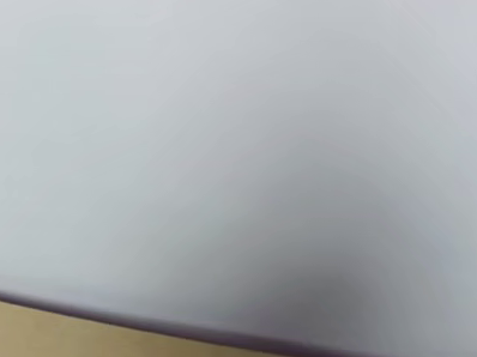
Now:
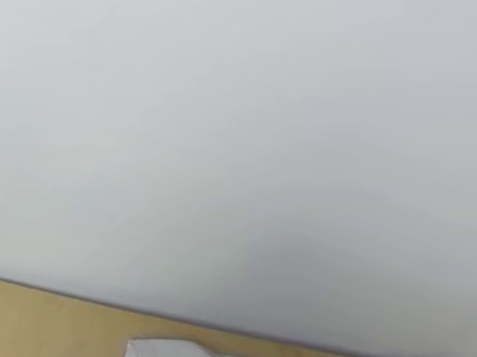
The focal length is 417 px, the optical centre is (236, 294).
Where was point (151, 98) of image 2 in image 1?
out of view
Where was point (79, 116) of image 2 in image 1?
out of view
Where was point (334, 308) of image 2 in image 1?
out of view
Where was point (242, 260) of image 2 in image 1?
[384, 251]
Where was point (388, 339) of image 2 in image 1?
out of view
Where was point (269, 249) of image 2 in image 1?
[428, 234]
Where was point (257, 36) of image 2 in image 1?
out of view
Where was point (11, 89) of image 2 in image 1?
out of view
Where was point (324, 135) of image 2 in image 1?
out of view
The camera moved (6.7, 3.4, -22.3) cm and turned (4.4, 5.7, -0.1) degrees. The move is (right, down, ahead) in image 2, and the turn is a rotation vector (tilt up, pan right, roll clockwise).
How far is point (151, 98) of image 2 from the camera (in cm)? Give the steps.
In image 1: out of view, so can't triangulate
Depth ≈ 34.9 cm
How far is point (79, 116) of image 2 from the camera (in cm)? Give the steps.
In image 1: out of view, so can't triangulate
Depth ≈ 34.7 cm
